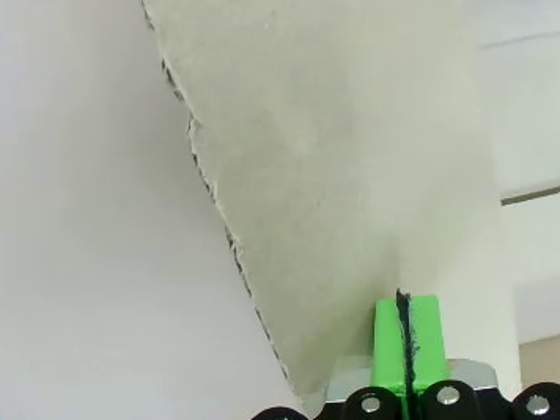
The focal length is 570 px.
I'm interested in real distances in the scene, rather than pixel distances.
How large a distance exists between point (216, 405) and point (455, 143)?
1.104 feet

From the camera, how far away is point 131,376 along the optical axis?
1.468 feet

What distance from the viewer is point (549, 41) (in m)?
0.278

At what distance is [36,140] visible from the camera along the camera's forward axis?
1.153 ft

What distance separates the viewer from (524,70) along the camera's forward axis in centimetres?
28.8

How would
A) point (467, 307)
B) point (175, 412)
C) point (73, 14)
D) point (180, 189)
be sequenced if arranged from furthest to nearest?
1. point (175, 412)
2. point (180, 189)
3. point (73, 14)
4. point (467, 307)

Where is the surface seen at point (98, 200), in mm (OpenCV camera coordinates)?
(-121, -5, 367)

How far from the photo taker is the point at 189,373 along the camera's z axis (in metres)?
0.435

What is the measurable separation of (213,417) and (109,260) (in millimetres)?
166

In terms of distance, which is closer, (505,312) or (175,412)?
(505,312)

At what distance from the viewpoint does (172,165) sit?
34.7 cm

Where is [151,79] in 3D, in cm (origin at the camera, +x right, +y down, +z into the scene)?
(-7.6, -7.4, 32.1)

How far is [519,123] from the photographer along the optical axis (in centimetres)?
30.3

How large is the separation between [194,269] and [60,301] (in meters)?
0.121

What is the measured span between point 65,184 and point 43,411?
261mm

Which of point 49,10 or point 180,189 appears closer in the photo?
point 49,10

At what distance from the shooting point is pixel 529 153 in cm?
31.1

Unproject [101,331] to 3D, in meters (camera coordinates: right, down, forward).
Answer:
(-0.140, 0.095, 0.426)

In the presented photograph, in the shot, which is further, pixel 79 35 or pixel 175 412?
pixel 175 412

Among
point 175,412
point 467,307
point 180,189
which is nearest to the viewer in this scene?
point 467,307

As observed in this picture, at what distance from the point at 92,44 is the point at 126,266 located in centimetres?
15.4

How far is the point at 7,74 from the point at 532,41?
12.52 inches

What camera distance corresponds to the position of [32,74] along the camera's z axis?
0.329m
